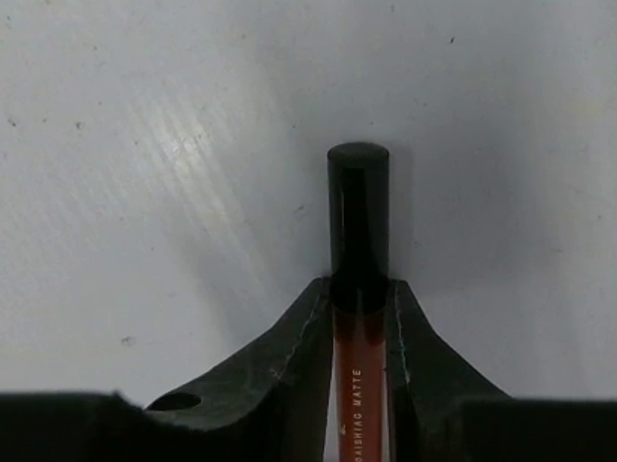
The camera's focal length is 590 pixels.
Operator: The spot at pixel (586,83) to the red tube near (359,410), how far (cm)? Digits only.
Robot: 9.8
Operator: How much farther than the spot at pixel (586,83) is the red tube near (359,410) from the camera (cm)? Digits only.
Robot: 3.8
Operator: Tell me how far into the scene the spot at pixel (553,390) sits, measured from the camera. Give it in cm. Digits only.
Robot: 16.1
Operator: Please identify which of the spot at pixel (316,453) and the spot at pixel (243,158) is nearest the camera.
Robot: spot at pixel (316,453)
